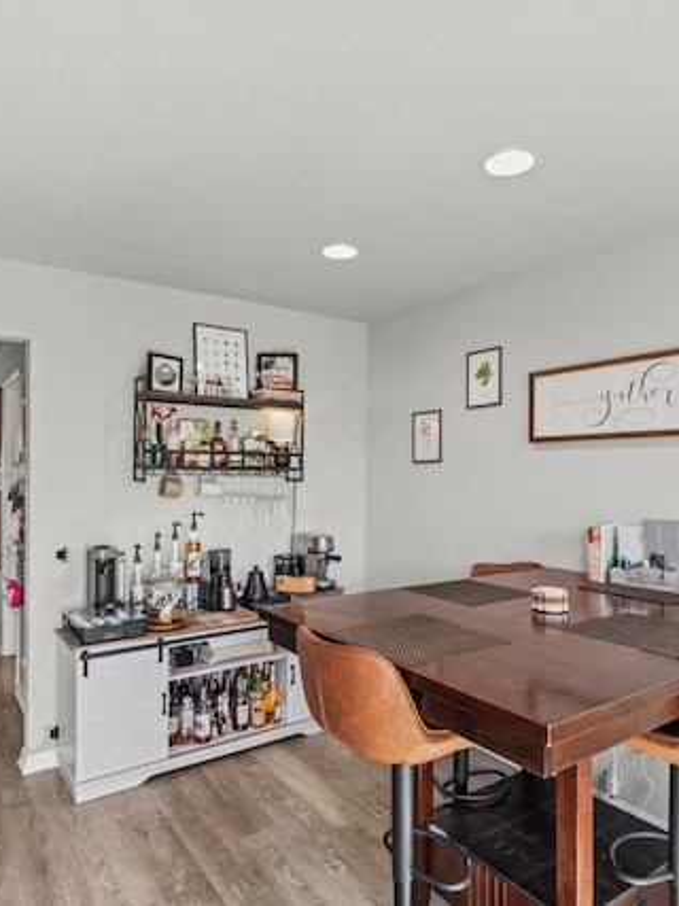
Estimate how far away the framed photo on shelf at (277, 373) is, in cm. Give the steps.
Endpoints: (255, 369), (298, 369)
Actual span ≈ 24.3 cm
Span in the image = 298 − 255 = 43 px
Focal length ≈ 640 px
Distance = focal length × actual span ÷ span in the image = 640 × 24.3 ÷ 43 = 361.7 cm
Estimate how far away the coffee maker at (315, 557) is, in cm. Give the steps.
Endpoints: (318, 532), (318, 589)
Actual span ≈ 32.3 cm
Span in the image = 589 − 532 = 57 px
Distance = focal length × actual span ÷ span in the image = 640 × 32.3 ÷ 57 = 362.7 cm
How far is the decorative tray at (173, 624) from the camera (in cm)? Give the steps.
Endpoints: (146, 626), (194, 624)
Actual span ≈ 22.2 cm
Span in the image = √((194 − 146)² + (626 − 624)²) = 48 px
Distance = focal length × actual span ÷ span in the image = 640 × 22.2 ÷ 48 = 296.0 cm
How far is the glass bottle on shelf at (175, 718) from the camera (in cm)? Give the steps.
Endpoints: (174, 682), (173, 745)
Actual span ≈ 30.0 cm
Span in the image = √((174 − 173)² + (745 − 682)²) = 63 px
Distance = focal length × actual span ÷ span in the image = 640 × 30.0 ÷ 63 = 304.8 cm
